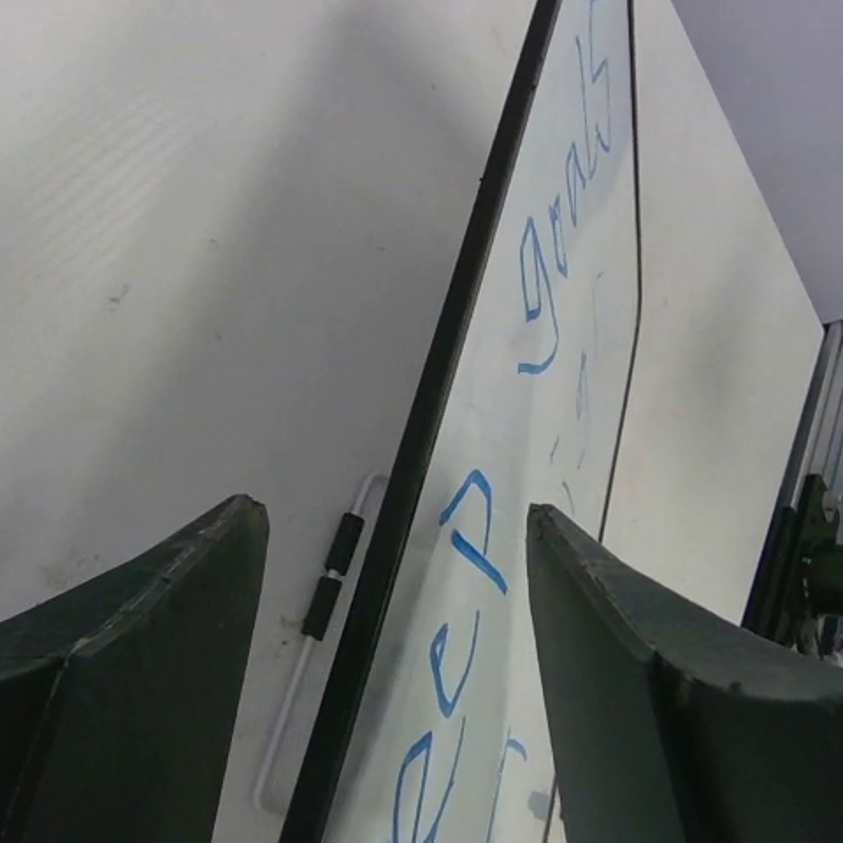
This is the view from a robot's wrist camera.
- Tell me how far into the scene the whiteboard near (429, 754) sits, measured from the camera. Tell me briefly.
- About 171 millimetres from the camera.
